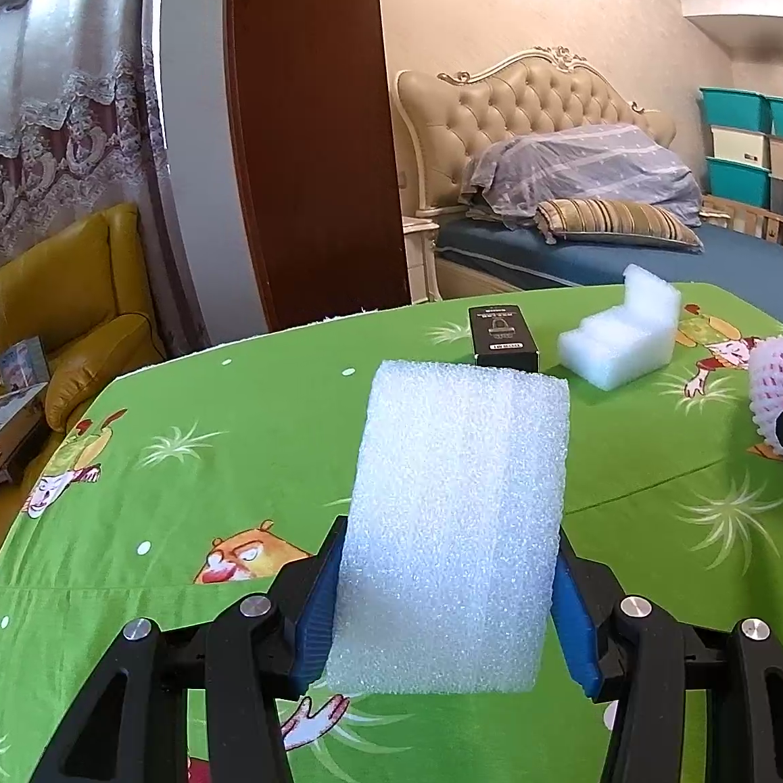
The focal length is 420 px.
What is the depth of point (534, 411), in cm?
10.4
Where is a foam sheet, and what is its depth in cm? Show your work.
Position in the image: (456, 525)
Edges: (348, 519), (557, 553)
Apparent size = √((557 − 348)² + (553 − 519)²) = 212 px
True size ≈ 5.1 cm
Distance from the camera = focal length × true size ÷ apparent size = 420 × 5.1 ÷ 212 = 10.1 cm
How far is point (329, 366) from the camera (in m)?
0.340
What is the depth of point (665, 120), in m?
2.016
